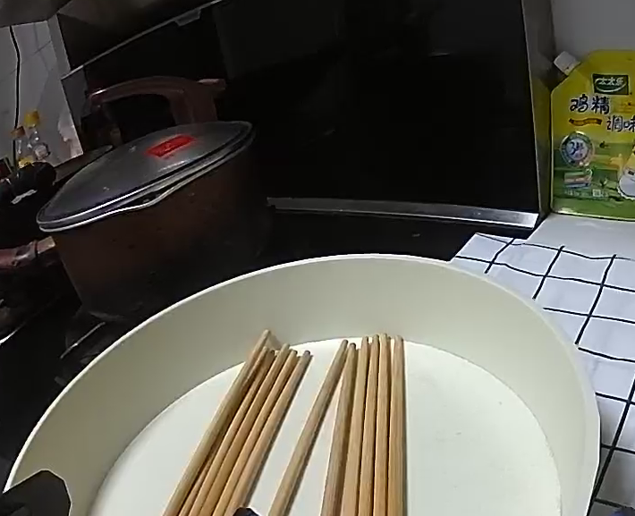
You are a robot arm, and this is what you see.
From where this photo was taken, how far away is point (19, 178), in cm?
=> About 53.7 centimetres
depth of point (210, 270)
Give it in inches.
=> About 15.9 inches
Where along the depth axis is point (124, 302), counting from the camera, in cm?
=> About 39.6 centimetres
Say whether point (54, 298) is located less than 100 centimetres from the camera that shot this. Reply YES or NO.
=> YES
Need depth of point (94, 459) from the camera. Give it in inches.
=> About 11.8 inches
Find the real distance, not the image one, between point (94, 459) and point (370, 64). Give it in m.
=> About 0.449 metres
